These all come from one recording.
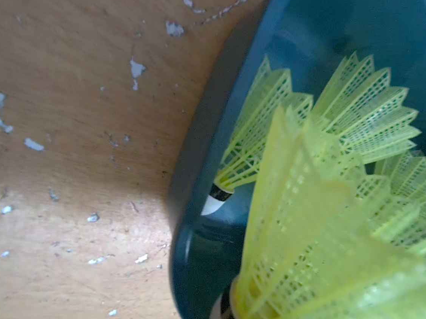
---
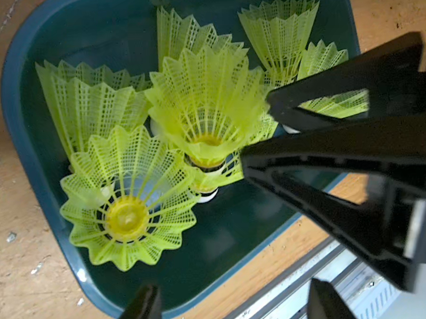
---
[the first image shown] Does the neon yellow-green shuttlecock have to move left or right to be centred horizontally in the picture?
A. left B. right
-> A
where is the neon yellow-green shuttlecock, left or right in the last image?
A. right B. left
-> B
